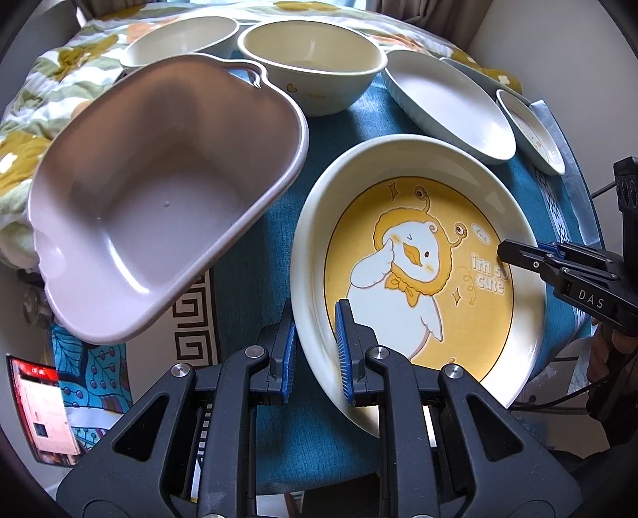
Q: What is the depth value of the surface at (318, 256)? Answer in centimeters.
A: Approx. 13.1cm.
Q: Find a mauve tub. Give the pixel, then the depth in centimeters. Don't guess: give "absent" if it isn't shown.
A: (159, 188), 13.7cm
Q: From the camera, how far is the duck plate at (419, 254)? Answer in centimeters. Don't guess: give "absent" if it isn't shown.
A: Approx. 15.0cm.
